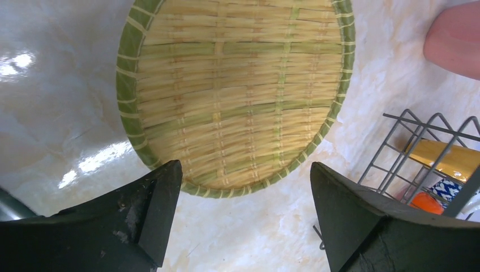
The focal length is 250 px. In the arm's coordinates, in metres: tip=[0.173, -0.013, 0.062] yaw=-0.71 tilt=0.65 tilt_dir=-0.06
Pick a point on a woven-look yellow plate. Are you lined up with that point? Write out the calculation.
Woven-look yellow plate: pixel (234, 66)
Where the gripper would land if lowered vertically: (216, 140)
Offset right in the picture: about 0.015 m
Offset up in the picture: about 0.051 m
Picture right, in the arm's axes = (cos(yaw), sin(yaw)) = (cos(-0.71), sin(-0.71)) = (0.758, -0.652)
Picture up, in the arm's axes = (-sin(yaw), cos(yaw)) = (0.652, 0.758)
Move = offset right * picture right + offset up * picture up = 0.015 * (0.758, -0.652) + 0.051 * (0.652, 0.758) = (0.045, 0.029) m
Goal = tip + move = (0.173, -0.013) + (0.045, 0.029) = (0.218, 0.016) m
Distance to move = sqrt(0.045^2 + 0.029^2) = 0.054 m
Lined up (within 0.02 m)? 0.054 >= 0.02, so no
